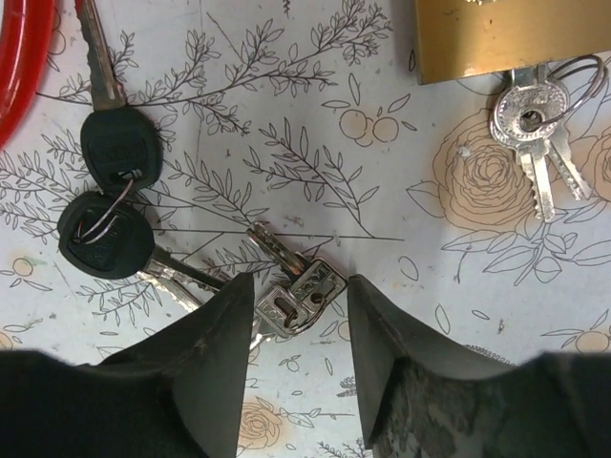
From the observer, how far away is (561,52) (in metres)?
0.108

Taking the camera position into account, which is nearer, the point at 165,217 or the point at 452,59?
the point at 452,59

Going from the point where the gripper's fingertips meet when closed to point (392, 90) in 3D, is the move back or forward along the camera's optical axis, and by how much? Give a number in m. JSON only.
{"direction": "back", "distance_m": 0.020}

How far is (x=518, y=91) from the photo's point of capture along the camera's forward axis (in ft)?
0.388

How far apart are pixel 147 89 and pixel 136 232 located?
4.8cm

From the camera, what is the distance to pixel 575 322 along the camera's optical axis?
0.488ft

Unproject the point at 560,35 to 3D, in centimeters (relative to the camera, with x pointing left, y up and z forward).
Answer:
(-6.6, 5.0, 10.6)

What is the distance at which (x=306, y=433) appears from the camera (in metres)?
0.176

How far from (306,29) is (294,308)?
95 mm

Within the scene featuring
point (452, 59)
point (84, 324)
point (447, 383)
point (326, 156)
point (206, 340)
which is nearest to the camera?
point (447, 383)

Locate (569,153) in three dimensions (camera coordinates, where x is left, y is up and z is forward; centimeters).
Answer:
(-8.3, 2.4, 12.9)

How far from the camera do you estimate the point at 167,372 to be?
0.205ft

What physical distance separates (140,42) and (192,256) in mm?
74

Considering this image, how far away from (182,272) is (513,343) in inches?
4.92

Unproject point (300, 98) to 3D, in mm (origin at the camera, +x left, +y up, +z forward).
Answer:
(2, 42, 133)

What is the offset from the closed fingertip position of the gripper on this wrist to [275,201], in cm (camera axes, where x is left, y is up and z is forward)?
(0.9, 2.9, -0.5)

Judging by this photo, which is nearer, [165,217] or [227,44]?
[227,44]

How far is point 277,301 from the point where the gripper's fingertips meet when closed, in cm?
1.3

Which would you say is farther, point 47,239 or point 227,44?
point 47,239

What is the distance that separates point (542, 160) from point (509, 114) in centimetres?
2.1

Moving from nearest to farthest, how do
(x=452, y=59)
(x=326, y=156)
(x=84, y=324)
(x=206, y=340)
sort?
(x=206, y=340) < (x=452, y=59) < (x=326, y=156) < (x=84, y=324)

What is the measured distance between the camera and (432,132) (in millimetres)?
132

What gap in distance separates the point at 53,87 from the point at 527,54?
0.146m

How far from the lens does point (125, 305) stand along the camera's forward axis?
16.3 cm

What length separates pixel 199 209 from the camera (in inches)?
5.81

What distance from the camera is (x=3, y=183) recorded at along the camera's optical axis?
0.497 feet

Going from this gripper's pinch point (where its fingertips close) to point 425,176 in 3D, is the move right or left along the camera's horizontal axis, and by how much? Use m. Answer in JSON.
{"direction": "right", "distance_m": 0.041}
